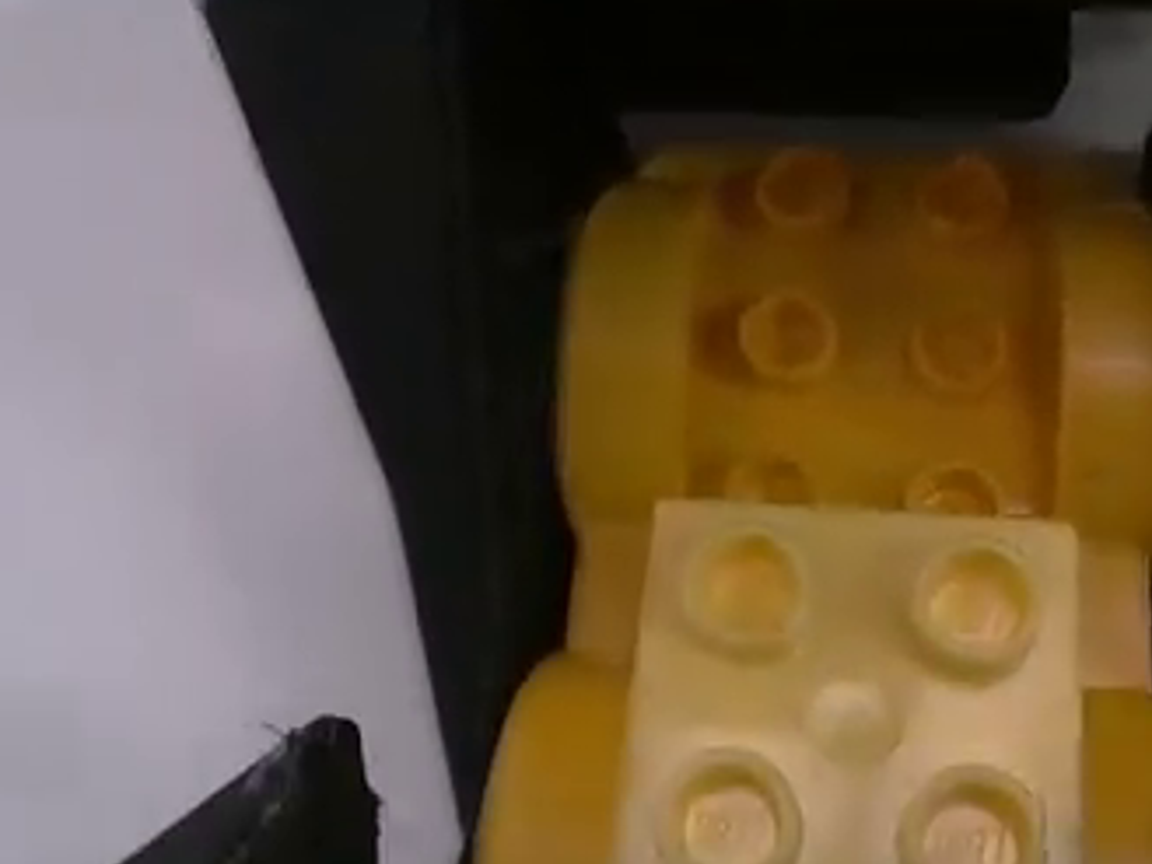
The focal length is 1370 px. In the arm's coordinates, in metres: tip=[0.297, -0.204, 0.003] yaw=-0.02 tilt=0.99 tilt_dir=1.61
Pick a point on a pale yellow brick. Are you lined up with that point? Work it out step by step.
Pale yellow brick: pixel (842, 676)
Where the gripper would land if lowered vertically: (790, 799)
Gap right in the picture ≈ 0.005 m
Gap up in the picture ≈ 0.007 m
Picture right, in the arm's axes = (cos(yaw), sin(yaw)) = (cos(-0.02), sin(-0.02)) = (1.000, -0.020)
Picture up, in the arm's axes = (-sin(yaw), cos(yaw)) = (0.020, 1.000)
Move = gap right × picture right + gap up × picture up = 0.005 × (1.000, -0.020) + 0.007 × (0.020, 1.000) = (0.005, 0.007) m
New position = tip + move = (0.297, -0.204) + (0.005, 0.007) = (0.302, -0.197) m
Length of the move = √(0.005² + 0.007²) = 0.009 m
Lined up (within 0.02 m)? 0.009 < 0.02, so yes
